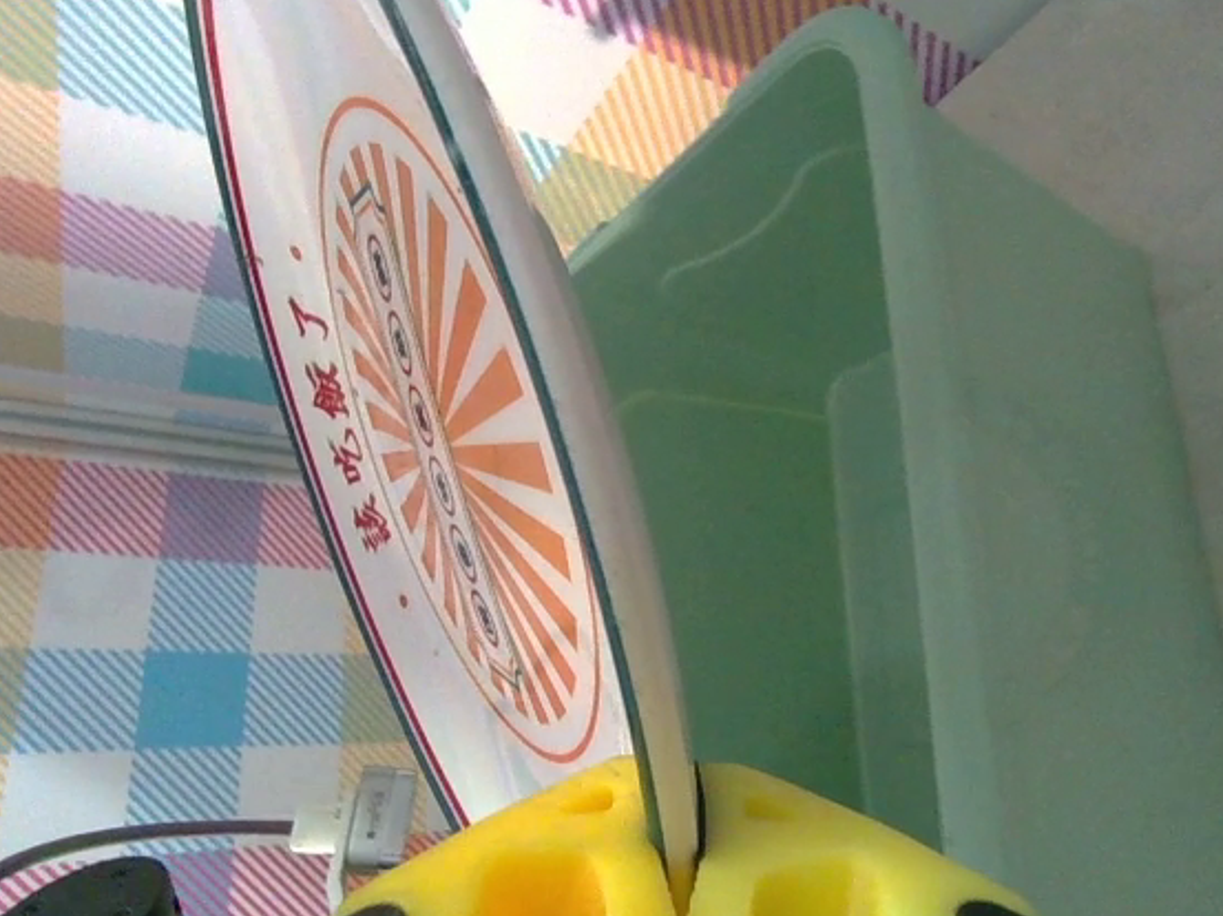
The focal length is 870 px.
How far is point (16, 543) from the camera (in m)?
0.759
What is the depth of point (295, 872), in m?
0.789
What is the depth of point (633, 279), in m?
0.409
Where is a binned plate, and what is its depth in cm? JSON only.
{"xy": [456, 434], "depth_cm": 14.2}
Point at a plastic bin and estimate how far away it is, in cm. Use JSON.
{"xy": [991, 706], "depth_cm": 22.2}
